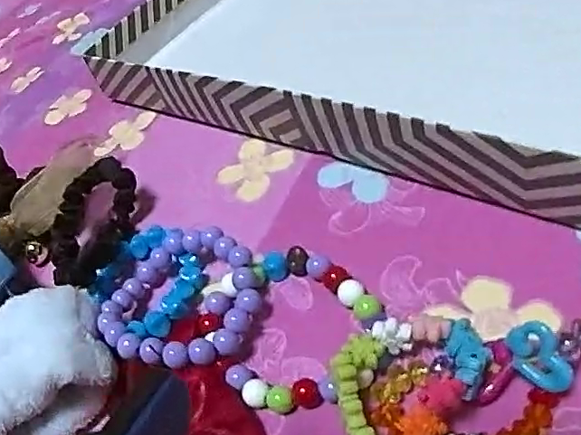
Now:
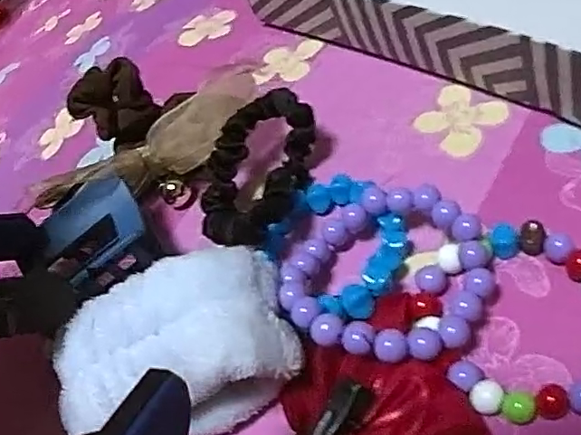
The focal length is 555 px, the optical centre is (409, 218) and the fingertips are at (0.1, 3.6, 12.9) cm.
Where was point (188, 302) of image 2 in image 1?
[28, 329]
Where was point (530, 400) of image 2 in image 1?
[287, 392]
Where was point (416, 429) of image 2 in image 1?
[196, 421]
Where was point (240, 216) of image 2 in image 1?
[73, 265]
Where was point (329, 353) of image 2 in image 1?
[134, 364]
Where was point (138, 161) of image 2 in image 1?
[4, 227]
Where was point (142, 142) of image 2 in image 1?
[7, 211]
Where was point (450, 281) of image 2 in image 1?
[232, 303]
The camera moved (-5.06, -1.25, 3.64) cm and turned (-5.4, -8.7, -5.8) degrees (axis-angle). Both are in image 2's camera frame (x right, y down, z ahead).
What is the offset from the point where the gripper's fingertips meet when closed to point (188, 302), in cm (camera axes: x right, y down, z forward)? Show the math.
Same point in image 1: (28, 329)
Lens distortion: too large to triangulate
Depth ≈ 14.5 cm
Right of the camera ≈ -6.2 cm
Down from the camera ≈ 2.4 cm
From the fingertips = (right, down, depth) - fingertips = (-6.2, 2.4, 14.5) - (0.1, 3.6, 12.9) = (-6.3, -1.2, 1.6) cm
Would closing now pinch that exact spot? no
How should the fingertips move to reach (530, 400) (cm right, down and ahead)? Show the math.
Same point in image 1: (287, 392)
Lens distortion: too large to triangulate
Depth ≈ 14.3 cm
Right of the camera ≈ 3.3 cm
Down from the camera ≈ 5.0 cm
From the fingertips = (right, down, depth) - fingertips = (3.3, 5.0, 14.3) - (0.1, 3.6, 12.9) = (3.2, 1.4, 1.4) cm
Would closing now pinch that exact spot? maybe
